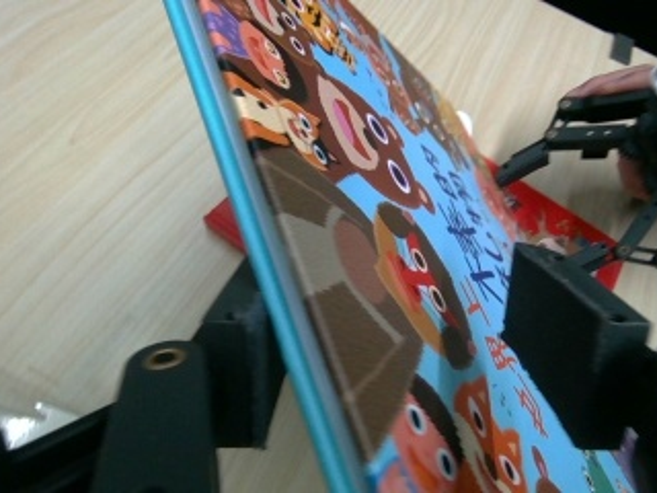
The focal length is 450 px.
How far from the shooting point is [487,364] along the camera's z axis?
0.389 feet

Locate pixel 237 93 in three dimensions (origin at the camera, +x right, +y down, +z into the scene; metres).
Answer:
(-0.016, -0.026, 0.078)

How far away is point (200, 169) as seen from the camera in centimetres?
31.1

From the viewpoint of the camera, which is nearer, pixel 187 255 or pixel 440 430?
pixel 440 430

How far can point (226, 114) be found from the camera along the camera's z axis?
7.6 centimetres

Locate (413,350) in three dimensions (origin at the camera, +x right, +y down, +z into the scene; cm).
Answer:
(1.9, 2.3, 9.8)

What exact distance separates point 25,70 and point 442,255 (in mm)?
341

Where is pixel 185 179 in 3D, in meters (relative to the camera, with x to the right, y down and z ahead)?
(-0.094, -0.045, 0.306)

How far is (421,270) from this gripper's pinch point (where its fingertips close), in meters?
0.005

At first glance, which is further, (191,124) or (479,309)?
(191,124)

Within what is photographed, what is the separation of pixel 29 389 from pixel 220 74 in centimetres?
23.0

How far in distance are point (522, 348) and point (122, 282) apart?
239 millimetres

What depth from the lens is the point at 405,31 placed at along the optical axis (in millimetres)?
408

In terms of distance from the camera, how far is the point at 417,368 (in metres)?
0.10

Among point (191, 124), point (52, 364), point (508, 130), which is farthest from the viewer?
point (508, 130)

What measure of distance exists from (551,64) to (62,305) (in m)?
0.45

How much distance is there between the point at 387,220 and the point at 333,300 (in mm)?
43

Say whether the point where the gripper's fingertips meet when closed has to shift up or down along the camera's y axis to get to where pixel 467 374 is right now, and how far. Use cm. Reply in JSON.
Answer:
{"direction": "down", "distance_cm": 2.5}

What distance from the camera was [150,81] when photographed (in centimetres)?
34.2

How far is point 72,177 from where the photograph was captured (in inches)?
11.70

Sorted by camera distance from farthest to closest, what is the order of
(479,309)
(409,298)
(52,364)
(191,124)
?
(191,124), (52,364), (479,309), (409,298)

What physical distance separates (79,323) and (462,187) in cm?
21.9

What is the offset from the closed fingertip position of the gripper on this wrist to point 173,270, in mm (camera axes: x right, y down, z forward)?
(-111, 7, 164)

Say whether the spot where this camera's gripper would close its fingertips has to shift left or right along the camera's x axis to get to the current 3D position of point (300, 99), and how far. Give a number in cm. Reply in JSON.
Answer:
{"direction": "left", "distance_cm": 2.4}

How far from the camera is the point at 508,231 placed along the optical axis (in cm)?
25.7

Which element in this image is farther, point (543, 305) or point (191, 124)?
point (191, 124)

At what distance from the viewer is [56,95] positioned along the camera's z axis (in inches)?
12.80
